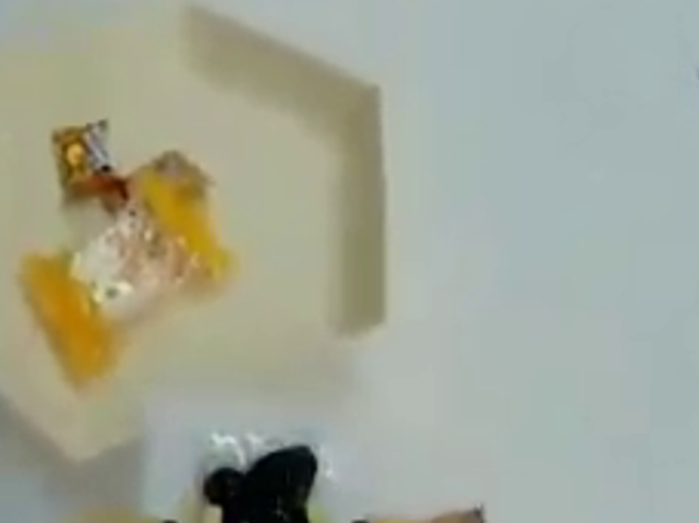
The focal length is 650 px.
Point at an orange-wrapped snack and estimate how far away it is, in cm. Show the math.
Pixel: (87, 293)
Edge pixels: (45, 331), (207, 209)
Span in pixels = sqrt((207 - 45)^2 + (331 - 209)^2) = 203 px
Actual span: about 8.1 cm
Distance = focal length * actual span / span in pixels = 650 * 8.1 / 203 = 25.9 cm
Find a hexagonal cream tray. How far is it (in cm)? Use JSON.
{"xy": [183, 78], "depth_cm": 32.1}
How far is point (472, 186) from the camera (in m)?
0.29
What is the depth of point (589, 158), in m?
0.31
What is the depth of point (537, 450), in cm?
22.8
